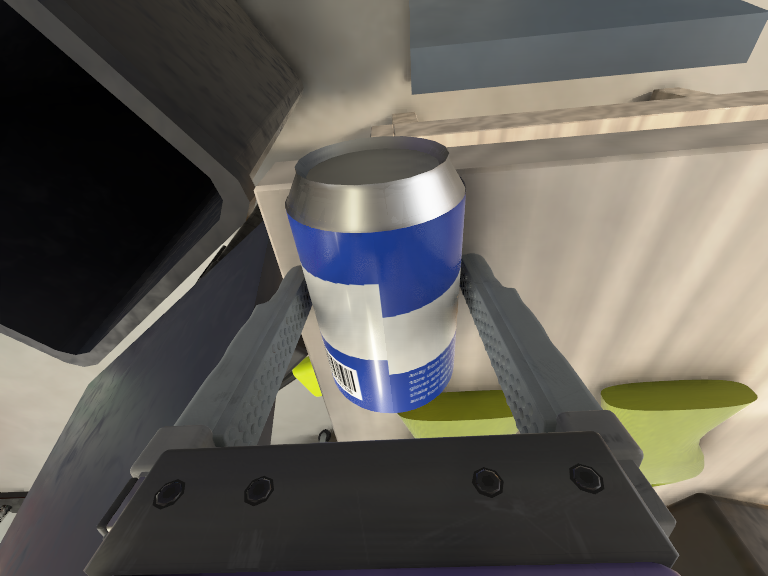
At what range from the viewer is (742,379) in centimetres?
24.8

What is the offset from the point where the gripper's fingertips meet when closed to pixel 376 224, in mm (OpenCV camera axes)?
(-3, -12, -70)

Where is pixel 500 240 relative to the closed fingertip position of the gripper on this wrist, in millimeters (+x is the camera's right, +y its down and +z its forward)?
(60, -18, 6)

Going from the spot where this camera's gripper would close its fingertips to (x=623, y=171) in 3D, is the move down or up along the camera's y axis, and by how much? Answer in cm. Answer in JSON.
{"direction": "up", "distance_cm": 4.7}

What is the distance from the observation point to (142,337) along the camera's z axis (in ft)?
1.393

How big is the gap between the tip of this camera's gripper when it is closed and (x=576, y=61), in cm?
14.5

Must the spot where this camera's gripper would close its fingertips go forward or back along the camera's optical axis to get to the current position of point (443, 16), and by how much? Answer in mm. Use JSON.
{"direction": "forward", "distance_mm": 27}

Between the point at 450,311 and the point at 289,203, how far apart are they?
7.4cm

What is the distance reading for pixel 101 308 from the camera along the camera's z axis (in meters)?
0.543

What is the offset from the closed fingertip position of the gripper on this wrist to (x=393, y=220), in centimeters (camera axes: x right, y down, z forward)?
(0.2, -1.3, -6.9)

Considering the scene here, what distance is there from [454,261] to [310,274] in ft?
0.174

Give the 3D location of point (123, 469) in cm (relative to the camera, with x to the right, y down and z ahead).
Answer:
(-19.3, 13.4, 24.6)

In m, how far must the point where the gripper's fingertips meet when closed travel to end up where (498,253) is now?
0.063

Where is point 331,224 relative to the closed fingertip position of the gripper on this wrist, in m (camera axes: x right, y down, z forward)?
(-0.017, -0.013, -0.067)

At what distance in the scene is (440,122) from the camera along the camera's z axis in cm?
65.6

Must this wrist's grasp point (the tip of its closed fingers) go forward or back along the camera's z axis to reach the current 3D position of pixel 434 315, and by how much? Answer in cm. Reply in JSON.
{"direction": "back", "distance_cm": 4.1}

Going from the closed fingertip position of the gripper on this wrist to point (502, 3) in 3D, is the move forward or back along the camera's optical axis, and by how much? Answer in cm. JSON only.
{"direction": "forward", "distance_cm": 3.4}

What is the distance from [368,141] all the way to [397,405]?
11.7cm

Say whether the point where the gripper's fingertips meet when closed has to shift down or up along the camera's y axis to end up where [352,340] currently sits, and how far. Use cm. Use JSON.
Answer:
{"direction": "down", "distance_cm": 2.7}

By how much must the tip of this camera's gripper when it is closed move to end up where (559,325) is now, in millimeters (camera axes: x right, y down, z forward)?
(111, 31, 45)
